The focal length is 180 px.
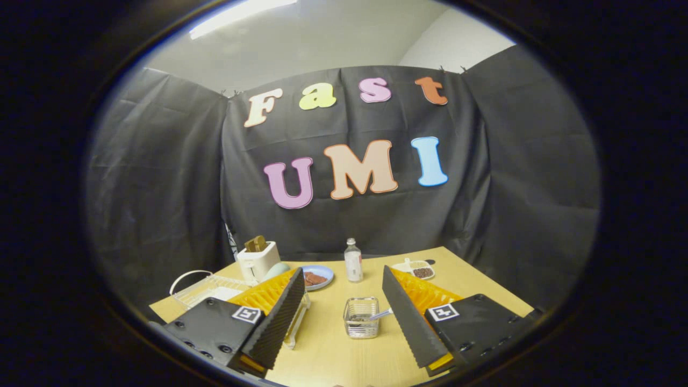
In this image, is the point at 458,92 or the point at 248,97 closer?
the point at 458,92

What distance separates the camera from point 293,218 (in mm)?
993

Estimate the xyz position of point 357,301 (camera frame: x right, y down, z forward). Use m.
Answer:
(0.019, 0.275, 0.355)

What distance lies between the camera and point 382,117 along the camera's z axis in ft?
2.93

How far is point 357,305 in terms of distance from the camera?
353 mm

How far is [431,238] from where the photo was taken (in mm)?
878

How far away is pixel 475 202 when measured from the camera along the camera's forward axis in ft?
2.65

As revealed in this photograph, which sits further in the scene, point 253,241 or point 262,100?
point 262,100

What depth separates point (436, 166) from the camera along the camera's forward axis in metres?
0.88

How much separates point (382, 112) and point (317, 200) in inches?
27.28

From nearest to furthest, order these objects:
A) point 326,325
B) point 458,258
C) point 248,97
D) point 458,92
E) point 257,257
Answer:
point 326,325
point 257,257
point 458,258
point 458,92
point 248,97

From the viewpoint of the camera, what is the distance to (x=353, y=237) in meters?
0.98

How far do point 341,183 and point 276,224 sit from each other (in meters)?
0.48

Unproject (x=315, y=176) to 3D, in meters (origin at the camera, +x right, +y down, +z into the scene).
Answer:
(-0.186, -0.152, 0.955)

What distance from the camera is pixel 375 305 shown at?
0.35 m

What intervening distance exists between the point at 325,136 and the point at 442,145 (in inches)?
26.57

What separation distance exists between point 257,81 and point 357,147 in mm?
1029

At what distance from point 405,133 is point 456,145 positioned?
0.32 m

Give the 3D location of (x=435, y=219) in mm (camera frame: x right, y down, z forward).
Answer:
(465, 115, 873)

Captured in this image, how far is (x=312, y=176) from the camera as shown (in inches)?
37.61

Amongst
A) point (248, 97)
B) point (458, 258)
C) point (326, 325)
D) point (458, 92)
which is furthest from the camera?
point (248, 97)

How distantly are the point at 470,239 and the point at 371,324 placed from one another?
32.27 inches
